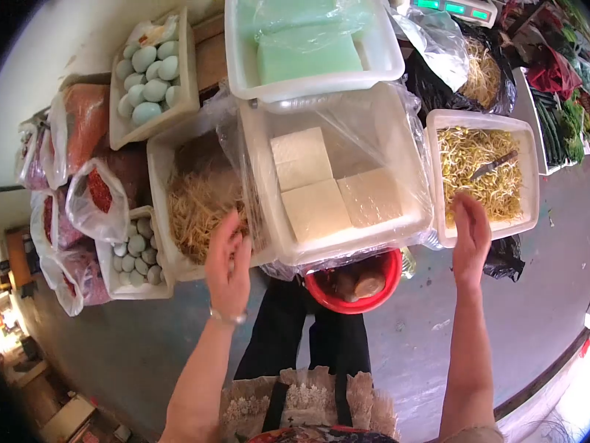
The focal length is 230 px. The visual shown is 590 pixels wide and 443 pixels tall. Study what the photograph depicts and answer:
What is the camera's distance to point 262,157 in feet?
1.288

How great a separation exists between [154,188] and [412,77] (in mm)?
617

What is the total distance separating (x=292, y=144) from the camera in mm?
430

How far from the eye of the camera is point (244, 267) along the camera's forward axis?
0.297m

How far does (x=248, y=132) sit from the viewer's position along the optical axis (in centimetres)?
38.3

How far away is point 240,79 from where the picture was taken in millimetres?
275

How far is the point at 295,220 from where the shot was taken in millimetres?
429

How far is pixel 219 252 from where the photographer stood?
0.294 m

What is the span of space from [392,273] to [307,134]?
0.416m

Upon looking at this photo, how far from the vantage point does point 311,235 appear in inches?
17.09

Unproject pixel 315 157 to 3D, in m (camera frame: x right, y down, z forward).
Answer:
(0.038, -0.123, 0.422)

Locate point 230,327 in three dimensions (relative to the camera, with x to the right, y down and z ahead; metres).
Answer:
(-0.097, 0.155, 0.298)

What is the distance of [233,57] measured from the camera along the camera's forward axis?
26.6 cm

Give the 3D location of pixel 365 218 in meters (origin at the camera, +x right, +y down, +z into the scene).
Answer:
(0.140, -0.006, 0.435)

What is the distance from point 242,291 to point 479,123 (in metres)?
0.631

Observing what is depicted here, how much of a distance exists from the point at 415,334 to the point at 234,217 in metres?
1.113
